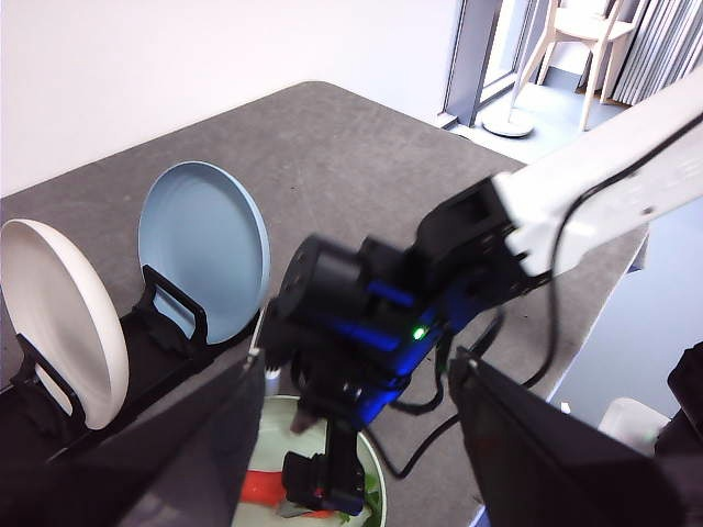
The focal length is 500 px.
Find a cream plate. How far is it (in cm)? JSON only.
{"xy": [55, 318], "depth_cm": 50.1}
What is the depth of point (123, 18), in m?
0.793
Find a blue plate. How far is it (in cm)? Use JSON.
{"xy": [205, 258], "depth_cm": 57.9}
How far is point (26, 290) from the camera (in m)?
0.499
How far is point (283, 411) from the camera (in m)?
0.519
